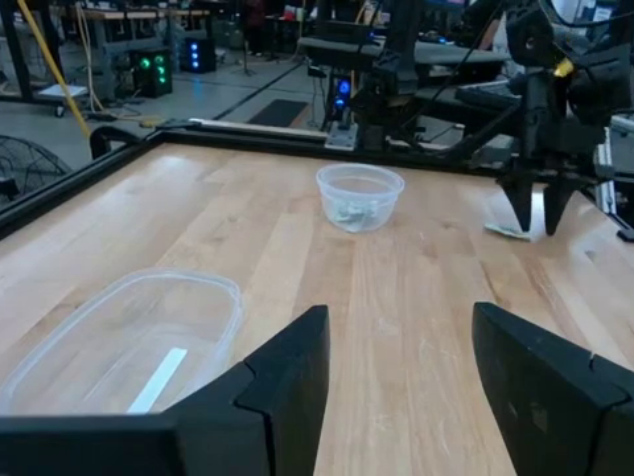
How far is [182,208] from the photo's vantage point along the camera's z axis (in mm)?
547

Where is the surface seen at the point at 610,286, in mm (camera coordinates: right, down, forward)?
(317, 52, 430)

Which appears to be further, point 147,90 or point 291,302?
point 147,90

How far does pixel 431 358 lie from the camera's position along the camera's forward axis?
1.077ft

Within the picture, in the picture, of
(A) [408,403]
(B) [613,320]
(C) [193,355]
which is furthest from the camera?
(B) [613,320]

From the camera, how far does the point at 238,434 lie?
4.9 centimetres

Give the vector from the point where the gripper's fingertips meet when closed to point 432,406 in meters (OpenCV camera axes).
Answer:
(0.059, 0.096, 0.179)

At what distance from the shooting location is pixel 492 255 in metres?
0.48

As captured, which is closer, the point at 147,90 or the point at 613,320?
the point at 613,320

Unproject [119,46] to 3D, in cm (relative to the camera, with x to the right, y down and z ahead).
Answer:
(-167.1, -162.6, 381.1)

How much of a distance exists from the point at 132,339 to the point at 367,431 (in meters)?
0.19

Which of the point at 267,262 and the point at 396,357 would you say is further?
the point at 267,262

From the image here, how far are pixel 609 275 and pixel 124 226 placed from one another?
54.7 centimetres

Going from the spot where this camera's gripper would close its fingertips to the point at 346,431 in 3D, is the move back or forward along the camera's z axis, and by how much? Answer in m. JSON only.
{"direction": "forward", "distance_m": 0.161}

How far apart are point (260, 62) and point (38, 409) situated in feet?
16.52

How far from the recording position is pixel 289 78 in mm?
4641

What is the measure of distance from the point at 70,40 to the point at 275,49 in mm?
1917

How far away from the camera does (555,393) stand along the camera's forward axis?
65 mm

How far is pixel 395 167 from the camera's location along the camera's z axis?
73.0 cm

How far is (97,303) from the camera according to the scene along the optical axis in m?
0.38

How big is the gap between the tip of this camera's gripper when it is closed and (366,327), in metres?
0.26

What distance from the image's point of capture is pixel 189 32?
4455 millimetres

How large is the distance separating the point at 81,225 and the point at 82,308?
0.16 metres

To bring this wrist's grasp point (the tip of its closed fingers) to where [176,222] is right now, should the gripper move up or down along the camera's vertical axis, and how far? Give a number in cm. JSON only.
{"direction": "up", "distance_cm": 3.8}

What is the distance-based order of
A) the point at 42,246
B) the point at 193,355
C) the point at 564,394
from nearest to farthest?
the point at 564,394
the point at 193,355
the point at 42,246

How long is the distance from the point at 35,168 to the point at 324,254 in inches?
70.33

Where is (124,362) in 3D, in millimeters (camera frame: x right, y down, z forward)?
(-135, 89, 315)
